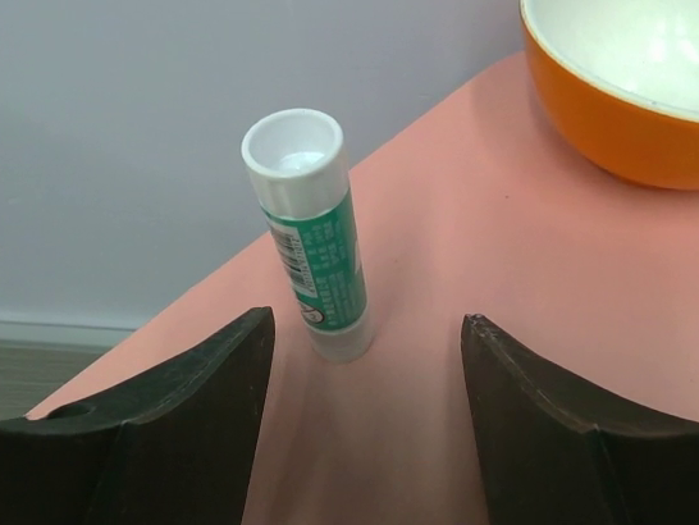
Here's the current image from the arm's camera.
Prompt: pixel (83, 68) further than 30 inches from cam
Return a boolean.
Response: False

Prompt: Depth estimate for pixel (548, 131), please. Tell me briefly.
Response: Roughly 8.2 inches from the viewpoint.

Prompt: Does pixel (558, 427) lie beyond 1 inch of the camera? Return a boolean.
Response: True

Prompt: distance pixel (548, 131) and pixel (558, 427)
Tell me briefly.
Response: Roughly 6.5 inches.

